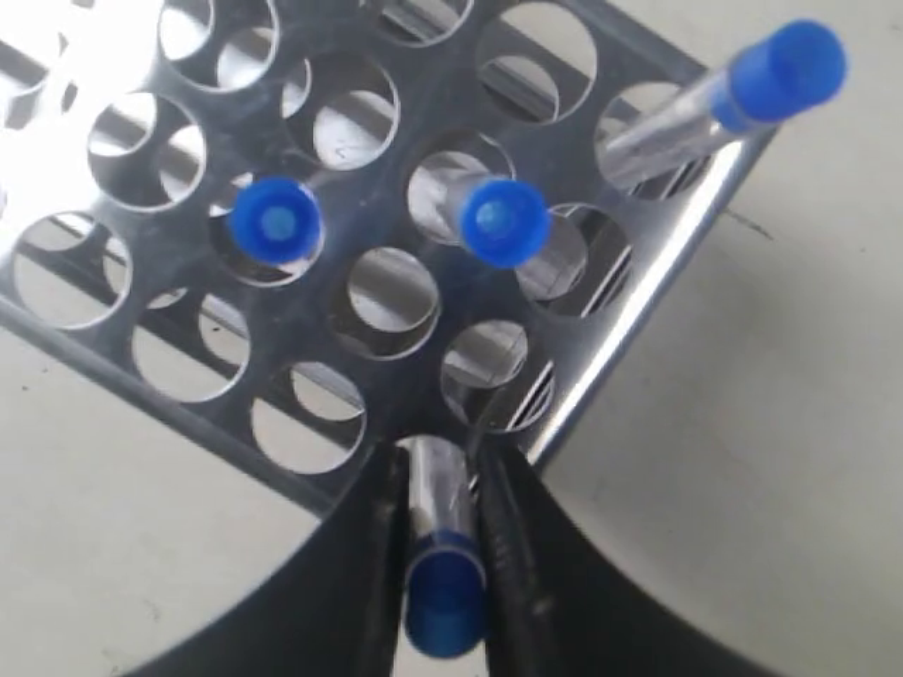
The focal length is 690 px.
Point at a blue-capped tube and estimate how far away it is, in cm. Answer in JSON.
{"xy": [792, 71], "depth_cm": 9.5}
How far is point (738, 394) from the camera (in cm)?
22.3
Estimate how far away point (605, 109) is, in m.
0.13
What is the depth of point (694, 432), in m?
0.22
